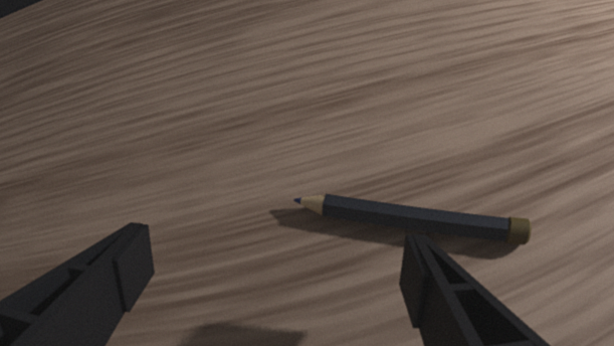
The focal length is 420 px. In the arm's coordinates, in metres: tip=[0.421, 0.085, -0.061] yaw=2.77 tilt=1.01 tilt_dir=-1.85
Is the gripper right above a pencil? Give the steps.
Pencil: pixel (420, 218)
Where the gripper would land if lowered straight down: (292, 298)
Offset right in the image ≈ 0.047 m
Offset up in the image ≈ 0.025 m
Image right, in the arm's axes = (cos(yaw), sin(yaw)) = (cos(2.77), sin(2.77)) = (-0.932, 0.363)
Image up, in the arm's axes = (-sin(yaw), cos(yaw)) = (-0.363, -0.932)
Move = offset right · image right + offset up · image up = 0.047 · (-0.932, 0.363) + 0.025 · (-0.363, -0.932) = (-0.053, -0.006) m
New position = tip + move = (0.421, 0.085) + (-0.053, -0.006) = (0.368, 0.079) m
Length of the move = √((-0.053)² + (-0.006)²) = 0.053 m
Lined up (within 0.02 m)? 0.053 ≥ 0.02, so no
